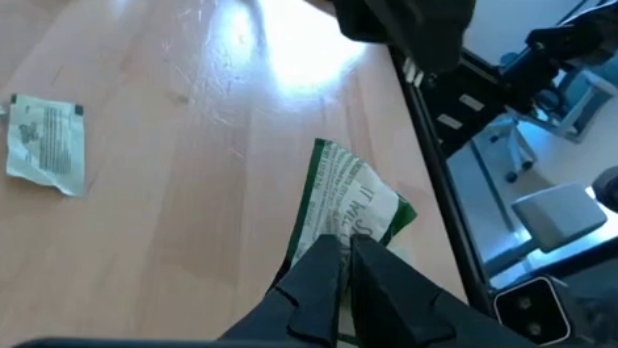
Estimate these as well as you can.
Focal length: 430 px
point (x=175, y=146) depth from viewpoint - 25.6 centimetres.
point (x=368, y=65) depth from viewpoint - 50.1 centimetres.
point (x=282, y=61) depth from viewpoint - 39.7 centimetres.
